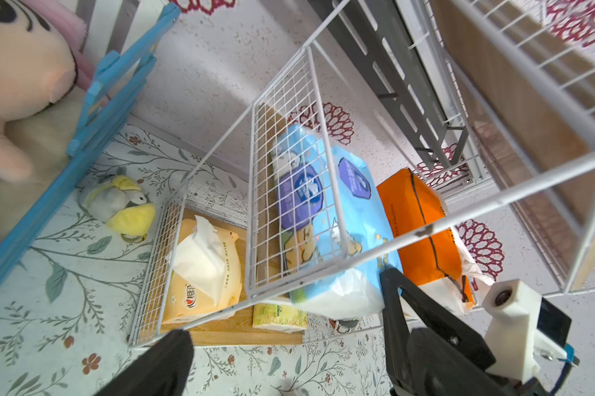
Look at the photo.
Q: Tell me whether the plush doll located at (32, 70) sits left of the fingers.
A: yes
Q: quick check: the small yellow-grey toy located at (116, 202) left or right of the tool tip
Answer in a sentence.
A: In this image, the small yellow-grey toy located at (116, 202) sits on the gripper's left.
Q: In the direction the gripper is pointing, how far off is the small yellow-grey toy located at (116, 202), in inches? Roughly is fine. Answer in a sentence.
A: The approach-axis offset between the TCP and the small yellow-grey toy located at (116, 202) is 8 inches.
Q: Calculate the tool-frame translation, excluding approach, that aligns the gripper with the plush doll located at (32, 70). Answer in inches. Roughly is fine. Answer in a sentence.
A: The sideways and vertical offset from the gripper's axis to the plush doll located at (32, 70) is 8 inches left and 4 inches up.
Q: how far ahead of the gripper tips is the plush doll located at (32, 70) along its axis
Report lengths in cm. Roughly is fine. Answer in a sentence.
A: The forward distance from the fingertips along the gripper's axis to the plush doll located at (32, 70) is 14 centimetres.
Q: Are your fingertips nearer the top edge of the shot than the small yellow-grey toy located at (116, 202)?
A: No.
